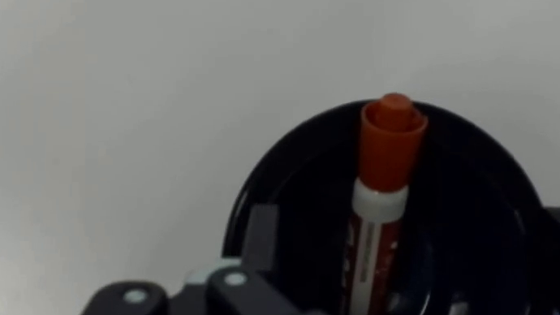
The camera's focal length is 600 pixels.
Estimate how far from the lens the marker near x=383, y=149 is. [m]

0.168 meters

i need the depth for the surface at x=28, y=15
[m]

0.269 meters

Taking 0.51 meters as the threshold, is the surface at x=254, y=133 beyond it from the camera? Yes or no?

no

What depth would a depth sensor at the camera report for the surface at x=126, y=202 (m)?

0.259 meters

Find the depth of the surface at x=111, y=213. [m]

0.258 meters

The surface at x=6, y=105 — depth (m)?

0.261 meters

